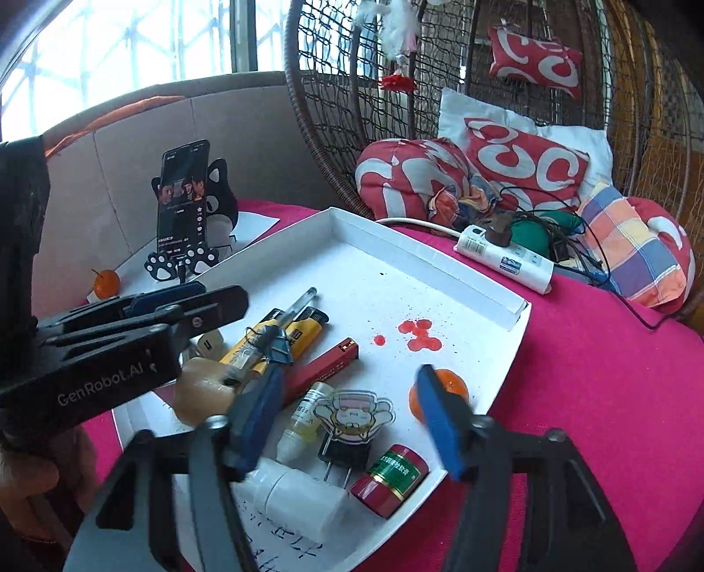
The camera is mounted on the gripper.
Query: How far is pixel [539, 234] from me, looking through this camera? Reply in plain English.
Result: 36.6 cm.
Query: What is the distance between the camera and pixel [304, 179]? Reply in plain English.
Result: It's about 69.9 cm away.
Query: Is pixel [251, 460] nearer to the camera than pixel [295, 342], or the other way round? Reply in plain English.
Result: Pixel [251, 460], I think.
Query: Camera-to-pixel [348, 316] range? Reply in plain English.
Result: Approximately 24.5 cm.
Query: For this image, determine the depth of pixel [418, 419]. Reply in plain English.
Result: Somewhere near 16.6 cm.
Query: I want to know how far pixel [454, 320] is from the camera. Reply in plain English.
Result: Roughly 23.7 cm.
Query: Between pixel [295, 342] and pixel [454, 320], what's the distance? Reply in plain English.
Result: Approximately 14.3 cm.
